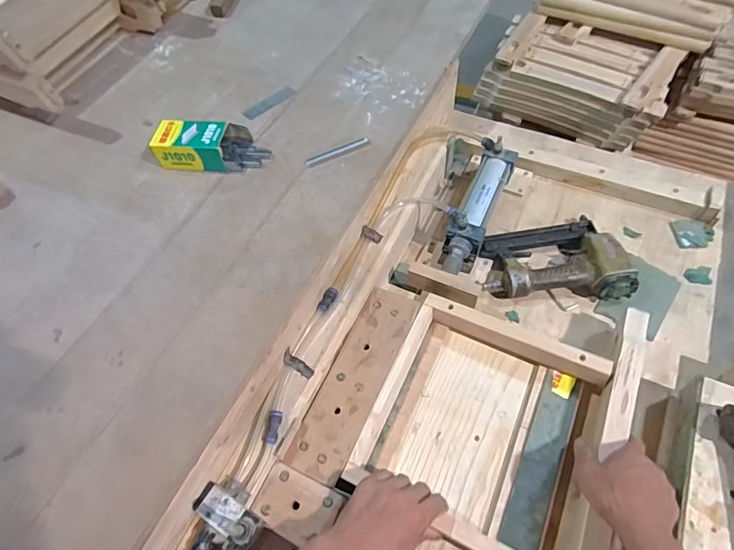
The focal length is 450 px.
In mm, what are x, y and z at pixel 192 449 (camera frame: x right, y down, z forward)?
(-202, 202, 518)

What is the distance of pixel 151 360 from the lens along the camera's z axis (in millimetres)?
576

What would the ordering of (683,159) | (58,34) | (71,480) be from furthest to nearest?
(683,159), (58,34), (71,480)

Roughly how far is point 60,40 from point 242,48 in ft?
1.07

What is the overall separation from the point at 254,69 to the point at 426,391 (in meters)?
0.69

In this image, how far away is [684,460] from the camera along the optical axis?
54.8 centimetres

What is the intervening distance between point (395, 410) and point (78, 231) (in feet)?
1.82

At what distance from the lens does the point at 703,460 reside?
1.768 feet

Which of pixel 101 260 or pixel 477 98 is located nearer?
pixel 101 260

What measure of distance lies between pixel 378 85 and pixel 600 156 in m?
0.48

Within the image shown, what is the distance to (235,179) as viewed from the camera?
732 mm

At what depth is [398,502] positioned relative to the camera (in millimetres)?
486

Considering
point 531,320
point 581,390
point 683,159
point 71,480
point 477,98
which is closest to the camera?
point 71,480

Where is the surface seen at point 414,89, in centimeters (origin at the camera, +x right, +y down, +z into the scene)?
(8.7, -33.8, 81.6)

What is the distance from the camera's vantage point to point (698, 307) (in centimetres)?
72.8

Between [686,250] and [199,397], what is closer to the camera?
[199,397]

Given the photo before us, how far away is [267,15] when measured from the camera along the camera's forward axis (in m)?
0.97

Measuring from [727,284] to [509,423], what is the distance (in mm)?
469

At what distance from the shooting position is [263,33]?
0.94 m

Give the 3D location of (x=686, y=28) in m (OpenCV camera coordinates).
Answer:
(0.946, -0.731, 1.323)

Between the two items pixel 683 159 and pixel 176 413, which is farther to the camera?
pixel 683 159

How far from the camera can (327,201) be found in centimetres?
68.8

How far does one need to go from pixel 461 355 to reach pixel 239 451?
34.8 cm
